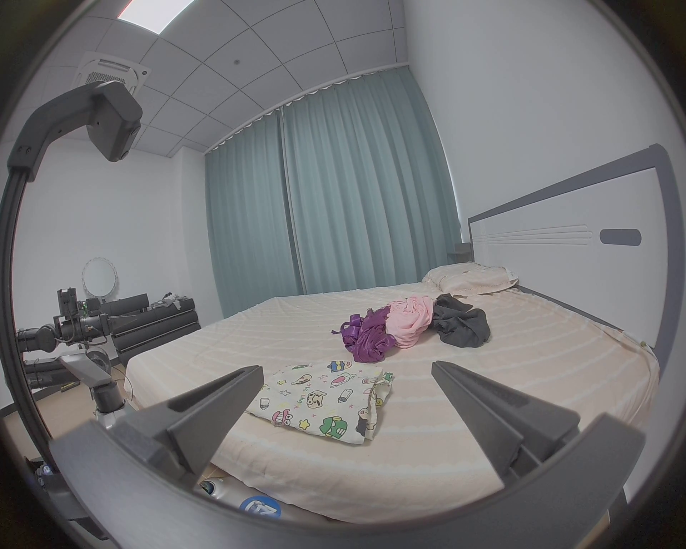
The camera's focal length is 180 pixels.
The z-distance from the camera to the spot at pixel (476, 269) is 0.996 m.
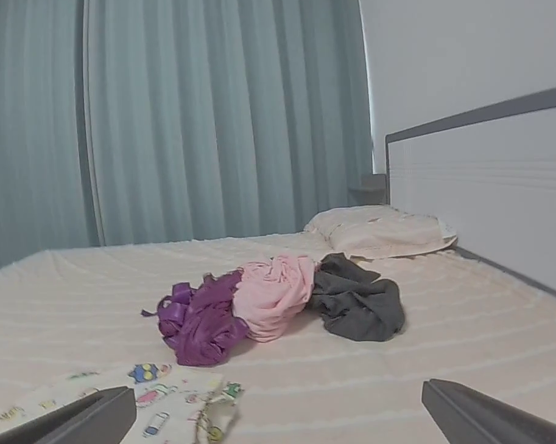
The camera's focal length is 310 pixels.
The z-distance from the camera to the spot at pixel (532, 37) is 0.550 m.
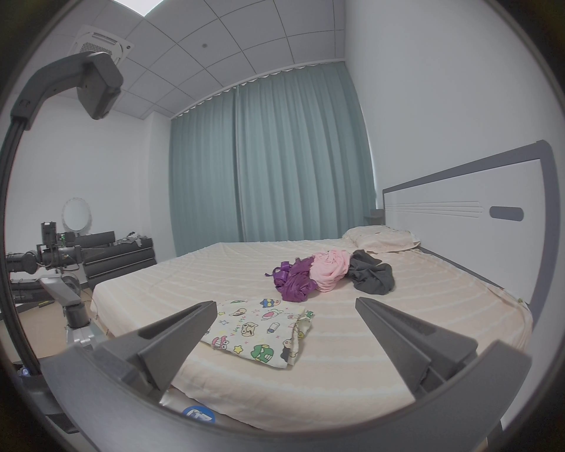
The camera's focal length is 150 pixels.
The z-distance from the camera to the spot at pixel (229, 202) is 2.076 m.
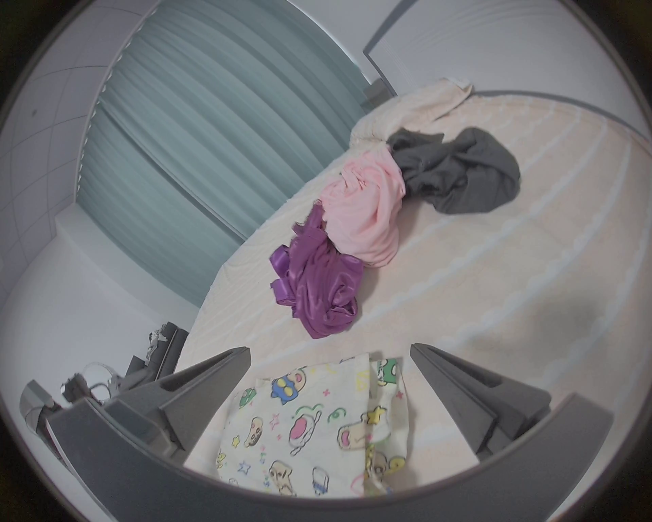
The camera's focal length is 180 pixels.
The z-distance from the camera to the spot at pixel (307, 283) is 0.250 m.
